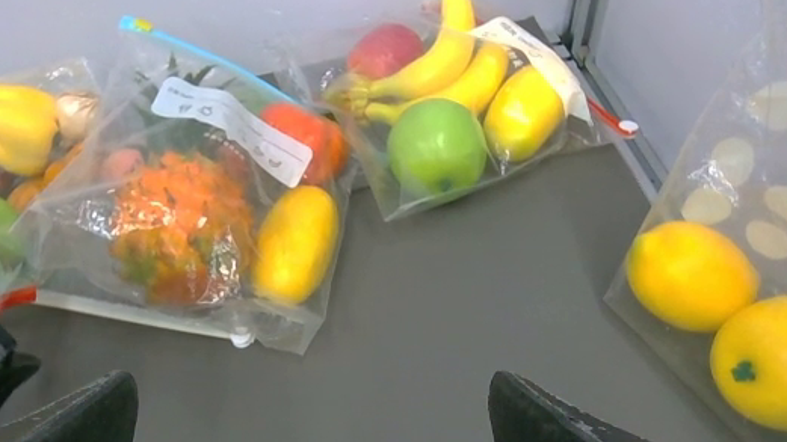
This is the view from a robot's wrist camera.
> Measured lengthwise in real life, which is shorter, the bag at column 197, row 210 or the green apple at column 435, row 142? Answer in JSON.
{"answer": "green apple"}
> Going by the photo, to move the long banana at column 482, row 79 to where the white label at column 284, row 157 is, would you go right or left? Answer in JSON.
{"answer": "left"}
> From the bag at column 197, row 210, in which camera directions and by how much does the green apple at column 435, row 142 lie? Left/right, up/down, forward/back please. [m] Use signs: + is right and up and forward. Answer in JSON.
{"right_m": 0.168, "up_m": 0.063, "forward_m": 0.068}
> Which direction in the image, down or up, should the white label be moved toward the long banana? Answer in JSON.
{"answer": "up"}
